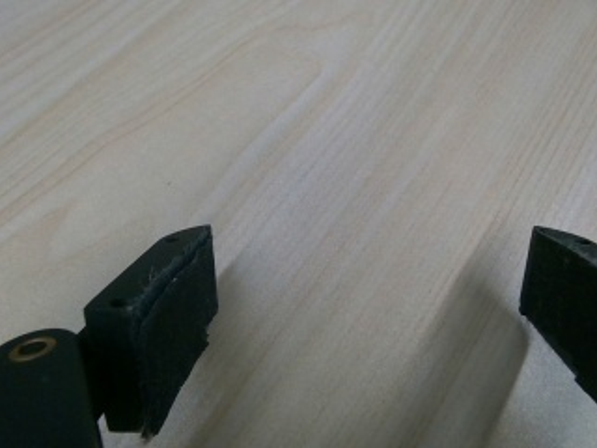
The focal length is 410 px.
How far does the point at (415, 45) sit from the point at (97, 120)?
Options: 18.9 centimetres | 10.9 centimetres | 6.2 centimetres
10.9 centimetres
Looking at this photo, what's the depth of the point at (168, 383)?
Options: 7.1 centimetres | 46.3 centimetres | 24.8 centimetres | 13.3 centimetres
7.1 centimetres
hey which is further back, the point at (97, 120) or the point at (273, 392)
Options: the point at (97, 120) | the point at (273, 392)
the point at (97, 120)
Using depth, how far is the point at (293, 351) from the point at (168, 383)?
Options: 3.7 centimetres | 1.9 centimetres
3.7 centimetres
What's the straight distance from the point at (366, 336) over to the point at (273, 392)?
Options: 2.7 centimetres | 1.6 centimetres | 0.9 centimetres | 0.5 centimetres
2.7 centimetres
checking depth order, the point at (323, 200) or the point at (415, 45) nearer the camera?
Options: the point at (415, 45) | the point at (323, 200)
the point at (323, 200)
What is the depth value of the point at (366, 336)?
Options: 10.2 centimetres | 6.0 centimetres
10.2 centimetres
